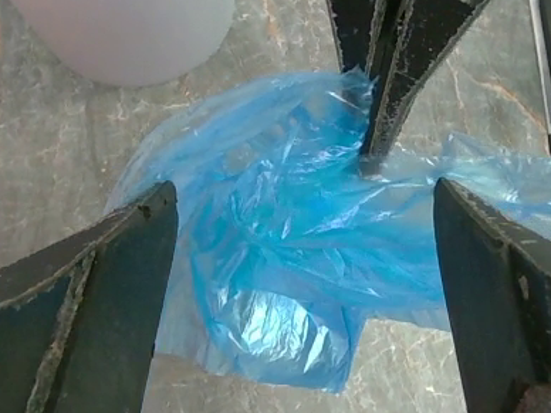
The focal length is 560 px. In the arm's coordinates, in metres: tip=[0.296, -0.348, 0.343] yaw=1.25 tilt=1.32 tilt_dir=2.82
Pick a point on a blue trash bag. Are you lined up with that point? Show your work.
Blue trash bag: at (297, 250)
Spot straight below the gripper: (303, 204)
Offset right in the image ≈ -0.002 m
Offset up in the image ≈ -0.009 m
Image right, in the arm's axes = (cos(yaw), sin(yaw)) = (cos(1.25), sin(1.25)) = (0.315, 0.949)
Image up, in the arm's axes = (-sin(yaw), cos(yaw)) = (-0.949, 0.315)
Move = offset right × image right + offset up × image up = -0.002 × (0.315, 0.949) + (-0.009) × (-0.949, 0.315) = (0.008, -0.005) m
New position = tip + move = (0.296, -0.348) + (0.008, -0.005) = (0.304, -0.353) m
Distance to move = √(0.008² + (-0.005)²) = 0.009 m
Lined up (within 0.02 m)? 0.009 < 0.02, so yes
